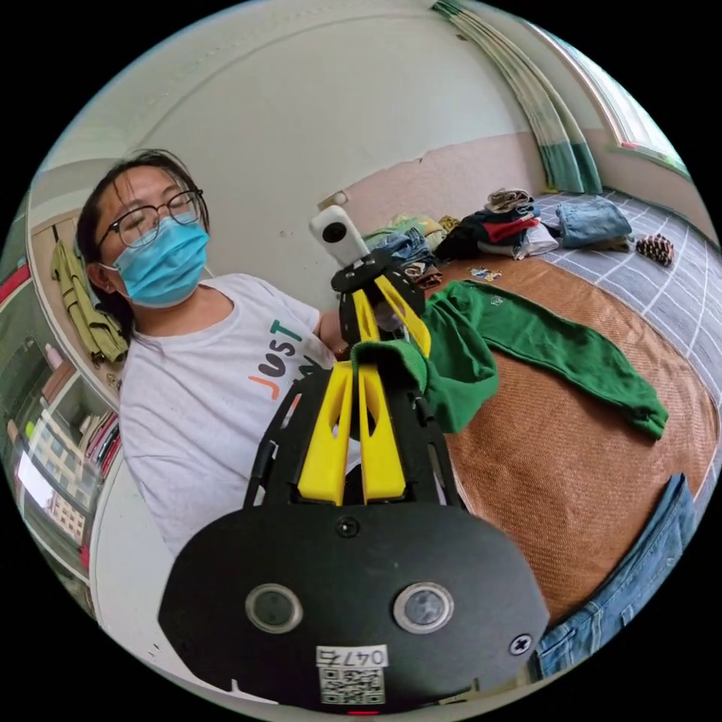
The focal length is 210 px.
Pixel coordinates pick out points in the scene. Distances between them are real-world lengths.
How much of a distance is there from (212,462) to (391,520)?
0.388 metres

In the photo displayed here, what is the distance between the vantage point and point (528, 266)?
0.678 meters

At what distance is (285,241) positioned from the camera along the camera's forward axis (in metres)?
1.476

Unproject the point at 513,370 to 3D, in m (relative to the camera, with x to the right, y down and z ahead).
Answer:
(0.392, 0.009, 0.474)

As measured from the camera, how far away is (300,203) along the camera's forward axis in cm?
128.1

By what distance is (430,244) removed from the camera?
3.736 feet

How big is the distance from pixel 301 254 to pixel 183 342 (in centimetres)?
154.0

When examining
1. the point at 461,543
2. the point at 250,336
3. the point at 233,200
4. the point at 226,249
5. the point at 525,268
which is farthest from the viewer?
the point at 226,249

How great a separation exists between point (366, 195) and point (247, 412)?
1.652 meters

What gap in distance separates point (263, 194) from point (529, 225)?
5.763 ft

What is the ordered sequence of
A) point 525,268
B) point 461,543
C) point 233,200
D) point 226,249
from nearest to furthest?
point 461,543 < point 525,268 < point 233,200 < point 226,249

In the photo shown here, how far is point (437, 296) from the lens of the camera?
80.4 cm

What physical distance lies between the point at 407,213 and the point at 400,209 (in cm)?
6.3

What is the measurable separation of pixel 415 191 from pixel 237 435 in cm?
182.1

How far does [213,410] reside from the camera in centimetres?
31.6

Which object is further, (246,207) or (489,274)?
(246,207)

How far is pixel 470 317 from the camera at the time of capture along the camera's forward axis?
644mm

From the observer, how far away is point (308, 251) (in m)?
1.545

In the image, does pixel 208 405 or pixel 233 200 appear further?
pixel 233 200

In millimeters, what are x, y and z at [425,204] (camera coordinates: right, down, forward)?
(471, -1255, 1308)

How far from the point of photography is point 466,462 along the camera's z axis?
0.399m

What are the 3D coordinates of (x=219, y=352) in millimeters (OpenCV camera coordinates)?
(-282, -28, 355)

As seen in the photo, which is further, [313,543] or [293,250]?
[293,250]
